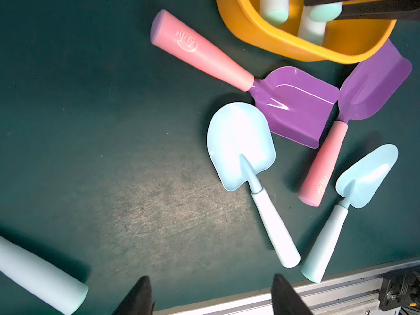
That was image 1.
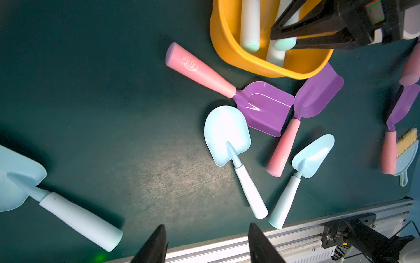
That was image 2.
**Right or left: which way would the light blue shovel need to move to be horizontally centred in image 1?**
Left.

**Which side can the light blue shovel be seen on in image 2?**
Right.

